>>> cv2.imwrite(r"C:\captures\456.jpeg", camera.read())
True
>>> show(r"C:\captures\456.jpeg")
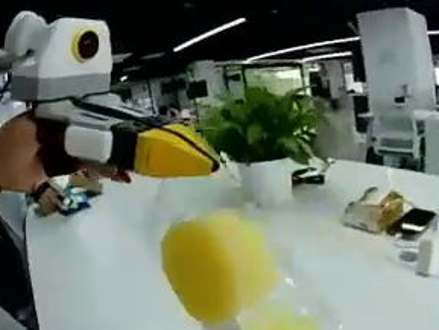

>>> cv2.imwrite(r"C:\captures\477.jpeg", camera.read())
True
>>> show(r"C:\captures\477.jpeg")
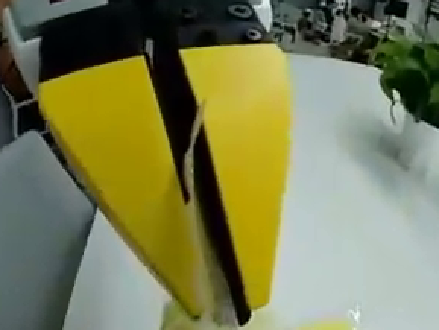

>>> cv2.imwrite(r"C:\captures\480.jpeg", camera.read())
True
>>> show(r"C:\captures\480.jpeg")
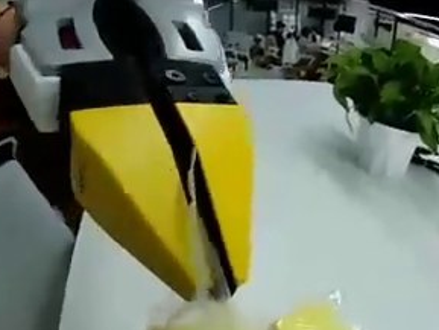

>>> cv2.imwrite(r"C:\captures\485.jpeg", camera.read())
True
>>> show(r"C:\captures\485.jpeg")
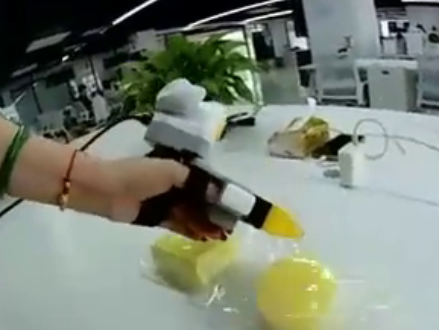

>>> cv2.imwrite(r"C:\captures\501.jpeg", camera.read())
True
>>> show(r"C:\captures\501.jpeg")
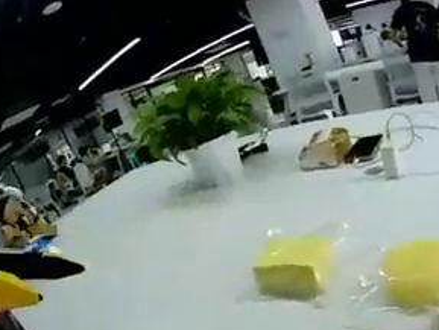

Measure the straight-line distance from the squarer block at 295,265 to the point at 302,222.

around 0.2 m

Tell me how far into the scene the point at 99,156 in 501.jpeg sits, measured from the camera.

around 5.9 m

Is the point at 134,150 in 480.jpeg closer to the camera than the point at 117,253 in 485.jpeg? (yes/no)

yes

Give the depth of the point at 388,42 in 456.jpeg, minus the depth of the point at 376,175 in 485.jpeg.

4.0 m

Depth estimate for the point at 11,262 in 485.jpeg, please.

around 0.5 m

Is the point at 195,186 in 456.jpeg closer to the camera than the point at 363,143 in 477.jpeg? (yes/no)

no

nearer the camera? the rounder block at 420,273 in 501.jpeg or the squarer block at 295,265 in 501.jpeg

the rounder block

